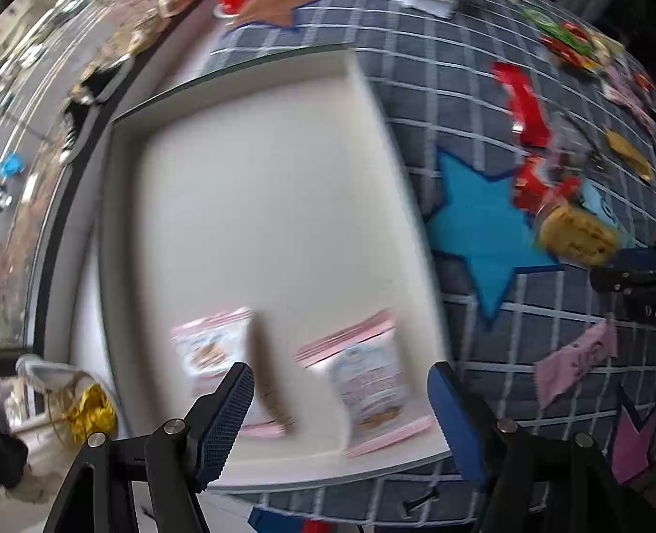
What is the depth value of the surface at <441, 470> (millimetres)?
144
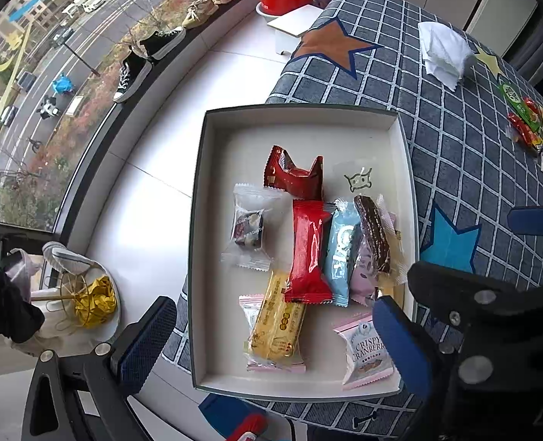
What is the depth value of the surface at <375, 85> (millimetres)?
235
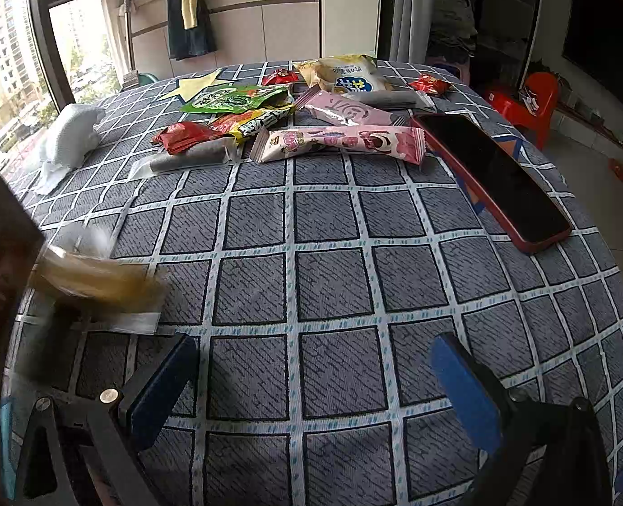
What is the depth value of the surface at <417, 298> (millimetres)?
130
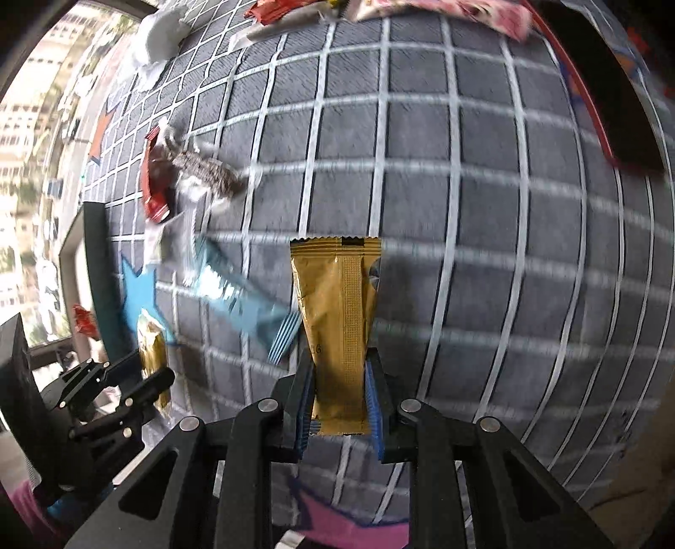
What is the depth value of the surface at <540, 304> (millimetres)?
114
